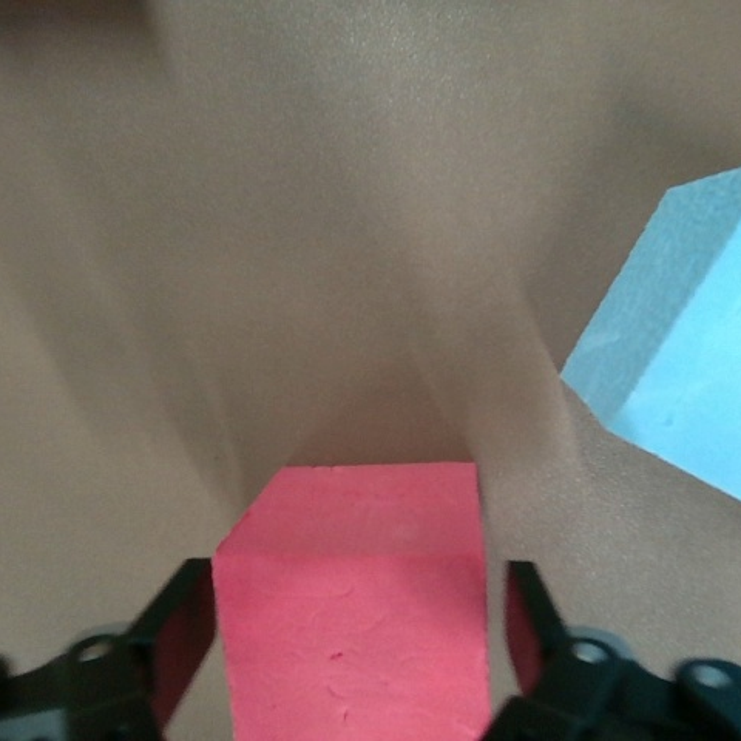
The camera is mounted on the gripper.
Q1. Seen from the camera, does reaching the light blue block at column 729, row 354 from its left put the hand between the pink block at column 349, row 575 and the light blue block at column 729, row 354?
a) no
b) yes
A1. b

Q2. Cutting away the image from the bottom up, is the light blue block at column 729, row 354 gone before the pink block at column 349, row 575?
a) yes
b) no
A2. b

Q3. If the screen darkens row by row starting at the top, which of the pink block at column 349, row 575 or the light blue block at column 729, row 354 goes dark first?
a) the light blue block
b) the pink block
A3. a

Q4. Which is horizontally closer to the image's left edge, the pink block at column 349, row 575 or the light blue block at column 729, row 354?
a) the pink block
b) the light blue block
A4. a

